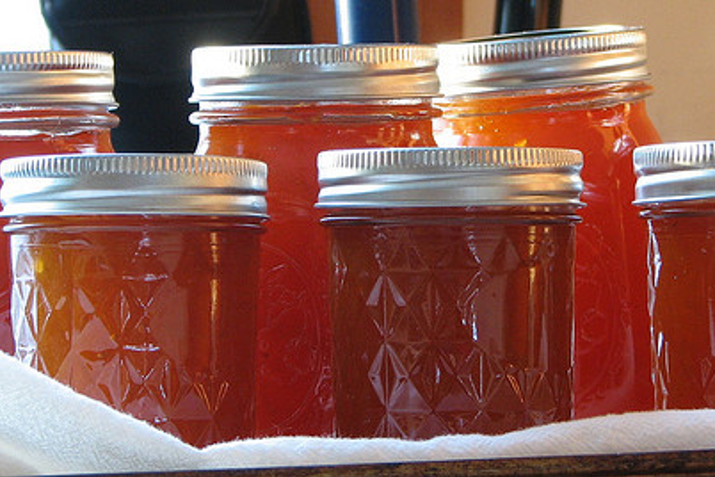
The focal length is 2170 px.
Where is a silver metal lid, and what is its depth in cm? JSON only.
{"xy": [134, 185], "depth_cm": 58.9}
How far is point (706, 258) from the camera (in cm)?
61.0
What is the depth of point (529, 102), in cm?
66.8
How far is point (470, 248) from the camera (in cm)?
59.4
